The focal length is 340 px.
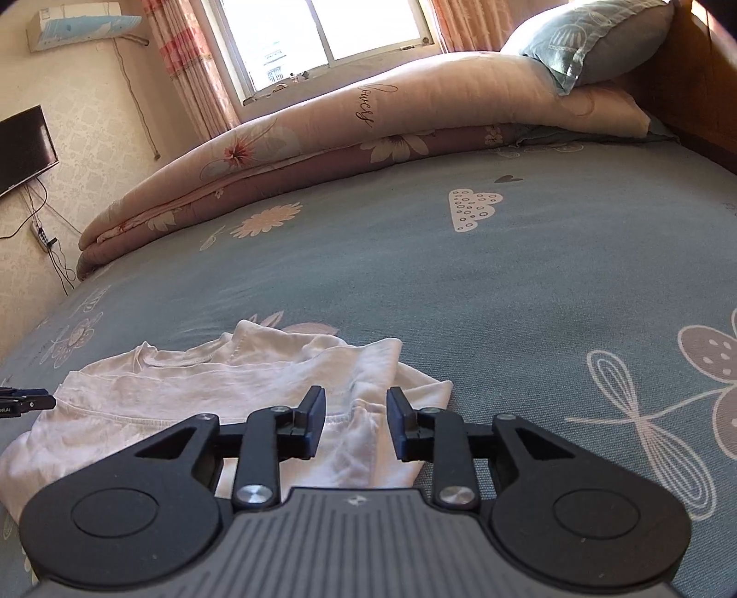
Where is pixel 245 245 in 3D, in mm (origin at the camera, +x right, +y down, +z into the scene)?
(-181, -116, 536)

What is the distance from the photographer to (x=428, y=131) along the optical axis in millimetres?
620

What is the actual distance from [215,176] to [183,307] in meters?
0.51

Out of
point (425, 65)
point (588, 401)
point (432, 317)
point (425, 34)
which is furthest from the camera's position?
point (425, 34)

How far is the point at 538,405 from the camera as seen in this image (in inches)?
6.51

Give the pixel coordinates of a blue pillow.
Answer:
(589, 41)

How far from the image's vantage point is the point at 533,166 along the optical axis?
450mm

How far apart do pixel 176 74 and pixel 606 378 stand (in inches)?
113.26

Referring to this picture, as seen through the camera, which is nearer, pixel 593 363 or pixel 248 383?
pixel 593 363

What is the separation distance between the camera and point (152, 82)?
1885 millimetres

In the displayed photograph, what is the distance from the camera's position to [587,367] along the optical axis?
0.17 meters

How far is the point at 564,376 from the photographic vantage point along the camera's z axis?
17.2cm

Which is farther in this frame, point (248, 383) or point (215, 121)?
point (215, 121)

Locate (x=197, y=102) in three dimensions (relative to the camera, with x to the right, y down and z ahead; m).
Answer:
(-1.150, -1.554, 1.947)

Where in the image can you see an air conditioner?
[83,27]

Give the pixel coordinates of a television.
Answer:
[23,152]

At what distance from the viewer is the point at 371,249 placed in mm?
373

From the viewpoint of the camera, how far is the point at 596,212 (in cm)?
29.6

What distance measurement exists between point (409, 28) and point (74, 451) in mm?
2508

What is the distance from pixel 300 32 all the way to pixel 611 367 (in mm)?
2600
